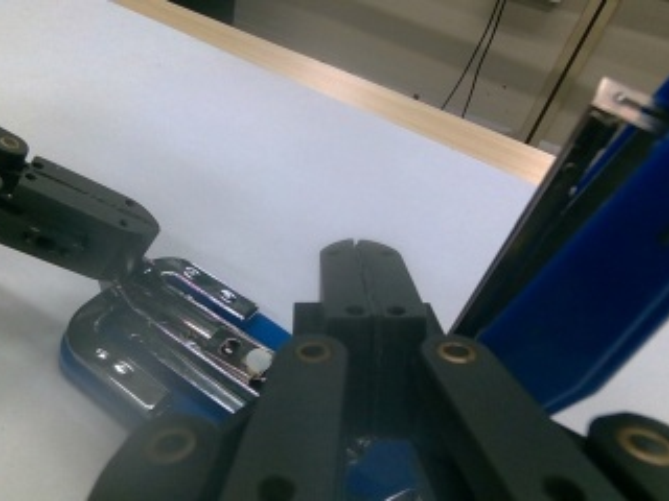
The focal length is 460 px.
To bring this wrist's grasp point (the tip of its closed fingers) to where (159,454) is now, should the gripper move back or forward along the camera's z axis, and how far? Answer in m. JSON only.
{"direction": "back", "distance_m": 0.061}

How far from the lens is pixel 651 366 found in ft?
0.660

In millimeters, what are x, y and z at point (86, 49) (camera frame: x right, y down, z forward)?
(-182, -149, 325)

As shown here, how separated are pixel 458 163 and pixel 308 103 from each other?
0.113 metres

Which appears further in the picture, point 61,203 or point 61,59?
point 61,59

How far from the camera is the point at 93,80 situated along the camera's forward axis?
29.3 centimetres

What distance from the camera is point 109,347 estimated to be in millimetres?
141

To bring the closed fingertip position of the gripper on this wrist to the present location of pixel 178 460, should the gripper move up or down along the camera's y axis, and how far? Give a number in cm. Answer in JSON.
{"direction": "down", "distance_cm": 1.7}

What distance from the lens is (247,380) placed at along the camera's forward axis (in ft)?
0.443

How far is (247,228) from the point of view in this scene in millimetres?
218

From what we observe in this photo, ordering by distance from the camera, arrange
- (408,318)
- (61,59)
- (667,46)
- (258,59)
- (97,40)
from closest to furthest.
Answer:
(408,318), (61,59), (97,40), (258,59), (667,46)

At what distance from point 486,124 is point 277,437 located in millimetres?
1471

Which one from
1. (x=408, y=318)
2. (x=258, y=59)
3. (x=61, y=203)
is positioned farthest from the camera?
(x=258, y=59)

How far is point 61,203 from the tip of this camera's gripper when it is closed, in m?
0.082

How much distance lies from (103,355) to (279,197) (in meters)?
0.126

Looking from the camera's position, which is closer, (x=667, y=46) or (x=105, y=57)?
(x=105, y=57)

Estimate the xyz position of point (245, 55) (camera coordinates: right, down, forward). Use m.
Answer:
(-0.081, -0.178, 0.410)

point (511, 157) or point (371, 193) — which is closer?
point (371, 193)

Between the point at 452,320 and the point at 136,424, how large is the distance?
0.428ft

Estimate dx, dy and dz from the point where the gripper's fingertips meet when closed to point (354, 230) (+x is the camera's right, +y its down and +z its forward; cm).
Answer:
(0.6, -1.6, 11.9)

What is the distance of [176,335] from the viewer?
145 mm

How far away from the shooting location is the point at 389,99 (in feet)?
1.321

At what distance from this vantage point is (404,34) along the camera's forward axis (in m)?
1.294

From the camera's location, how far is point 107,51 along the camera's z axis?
327 mm

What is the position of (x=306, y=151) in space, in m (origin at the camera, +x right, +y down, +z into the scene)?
(-0.017, -0.060, 0.276)

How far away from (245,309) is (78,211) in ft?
0.209

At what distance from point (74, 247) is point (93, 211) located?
0.012 m
